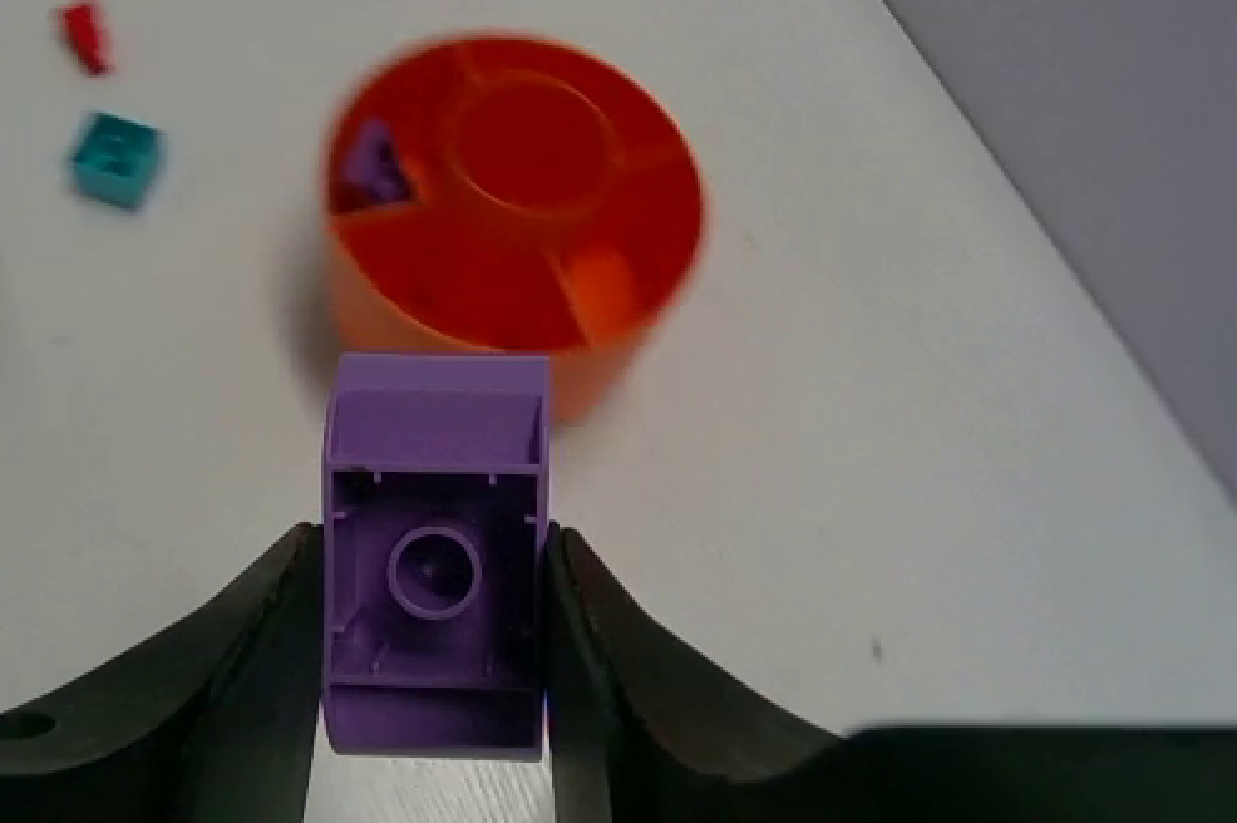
Consider the small green square brick @ <114, 161>. Is the purple brick @ <432, 437> to its right or its left in the image?
Answer: right
Hey, can you tell me if the small green square brick @ <114, 161> is narrower than 5 cm? Answer yes or no.
Answer: yes
The purple brick @ <432, 437> is where the small green square brick @ <114, 161> needs to go. Does it have to move closer to the camera or farther from the camera?
Answer: closer
In the image, should the small green square brick @ <114, 161> move up or down to reach the purple brick @ <432, 437>?
Answer: down
